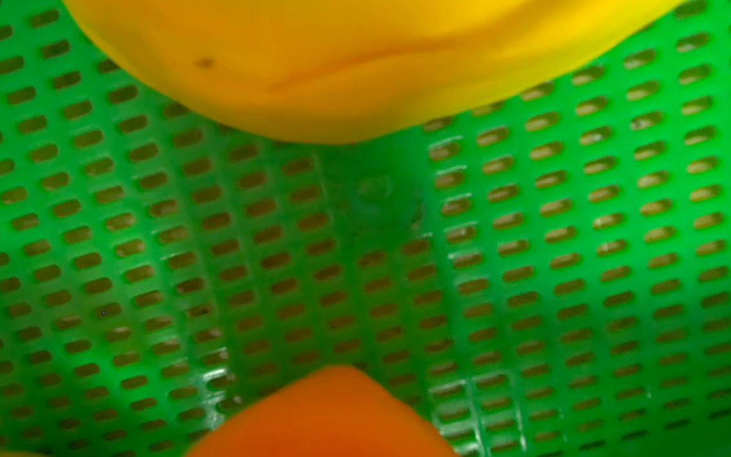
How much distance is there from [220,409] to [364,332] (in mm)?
48

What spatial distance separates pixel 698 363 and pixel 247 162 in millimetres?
132

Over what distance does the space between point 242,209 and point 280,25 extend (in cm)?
4.8

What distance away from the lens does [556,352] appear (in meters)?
0.12

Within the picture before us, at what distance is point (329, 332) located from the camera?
0.12 metres

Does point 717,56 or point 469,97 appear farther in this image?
point 717,56

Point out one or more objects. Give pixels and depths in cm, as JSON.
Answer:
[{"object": "green basket", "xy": [91, 217], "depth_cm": 10.9}, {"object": "yellow banana", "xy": [360, 32], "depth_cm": 7.9}]

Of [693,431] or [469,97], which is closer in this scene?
[469,97]

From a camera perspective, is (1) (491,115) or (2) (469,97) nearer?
(2) (469,97)

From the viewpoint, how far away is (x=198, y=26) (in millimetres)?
76

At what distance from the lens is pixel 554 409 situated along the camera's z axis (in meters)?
0.13

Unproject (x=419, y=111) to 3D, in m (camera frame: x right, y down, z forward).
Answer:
(0.010, -0.022, 0.090)

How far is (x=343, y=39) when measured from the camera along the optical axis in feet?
0.26

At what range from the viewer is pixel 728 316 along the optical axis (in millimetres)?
126

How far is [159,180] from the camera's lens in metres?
0.11

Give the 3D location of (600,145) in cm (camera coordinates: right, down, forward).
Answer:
(5.7, -1.9, 11.5)

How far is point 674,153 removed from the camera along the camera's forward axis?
117mm

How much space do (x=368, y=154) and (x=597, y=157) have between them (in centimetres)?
5.6
